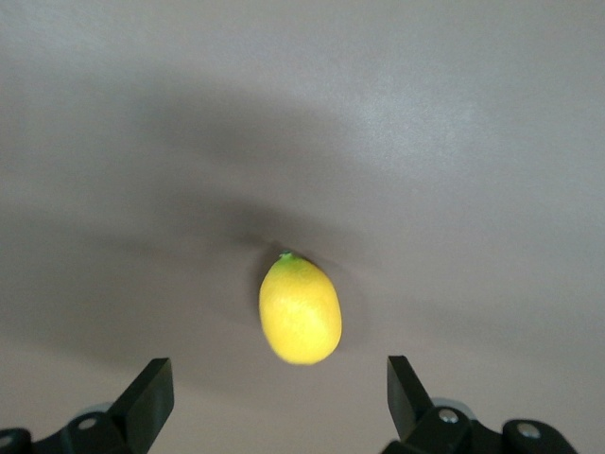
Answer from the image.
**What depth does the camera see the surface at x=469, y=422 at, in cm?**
10.2 cm

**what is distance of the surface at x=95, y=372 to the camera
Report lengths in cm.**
36.9 cm

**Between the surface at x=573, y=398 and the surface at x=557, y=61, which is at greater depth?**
the surface at x=573, y=398

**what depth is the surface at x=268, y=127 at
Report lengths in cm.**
29.3 cm

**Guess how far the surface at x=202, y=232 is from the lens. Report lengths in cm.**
32.2 cm

